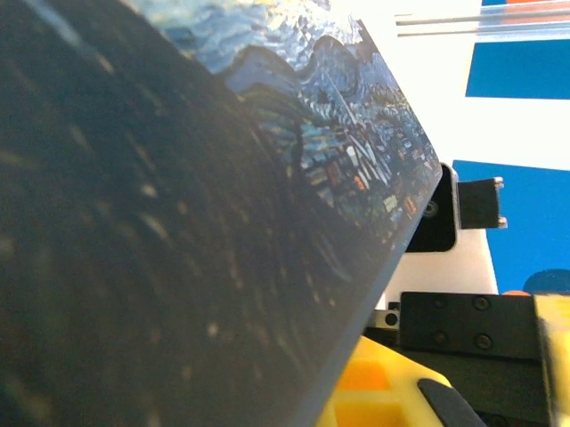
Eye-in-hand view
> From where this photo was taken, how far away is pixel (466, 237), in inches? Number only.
6.3
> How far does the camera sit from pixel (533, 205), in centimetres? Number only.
55.5
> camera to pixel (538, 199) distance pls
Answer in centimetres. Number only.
55.3
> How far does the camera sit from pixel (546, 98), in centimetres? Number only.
56.2
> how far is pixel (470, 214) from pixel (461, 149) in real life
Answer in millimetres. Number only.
512
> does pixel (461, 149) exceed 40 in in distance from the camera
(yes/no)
no
